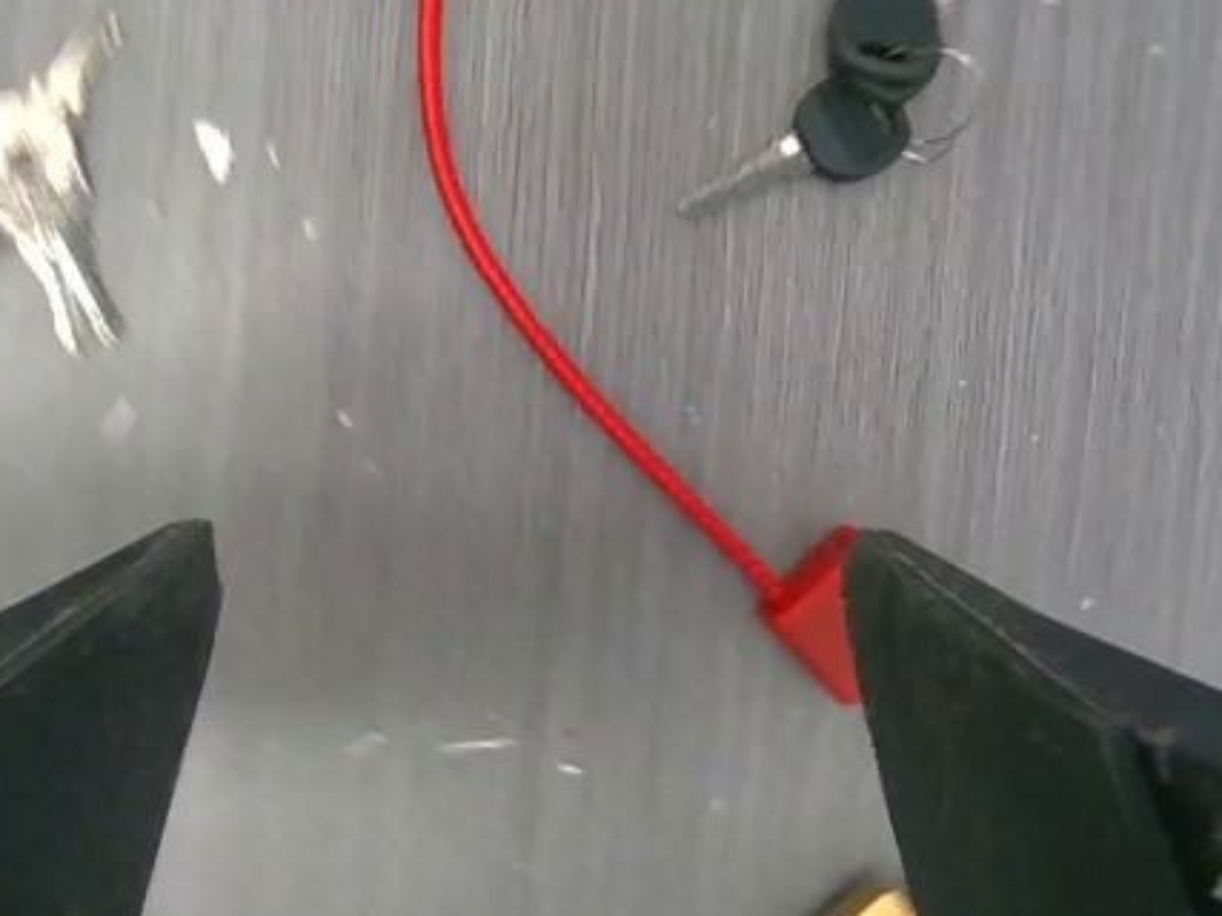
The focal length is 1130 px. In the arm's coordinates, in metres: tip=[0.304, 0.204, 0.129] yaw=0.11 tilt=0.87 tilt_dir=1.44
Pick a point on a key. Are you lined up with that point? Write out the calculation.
Key: pixel (848, 138)
Where the gripper would land if it went straight down: (396, 473)
Offset right in the image ≈ 0.112 m
Offset up in the image ≈ 0.082 m
Image right, in the arm's axes = (cos(yaw), sin(yaw)) = (cos(0.11), sin(0.11)) = (0.994, 0.110)
Image up, in the arm's axes = (-sin(yaw), cos(yaw)) = (-0.110, 0.994)
Move = offset right × image right + offset up × image up = 0.112 × (0.994, 0.110) + 0.082 × (-0.110, 0.994) = (0.102, 0.094) m
New position = tip + move = (0.304, 0.204) + (0.102, 0.094) = (0.406, 0.298) m
Length of the move = √(0.102² + 0.094²) = 0.139 m
Lined up (within 0.02 m)? 0.139 ≥ 0.02, so no
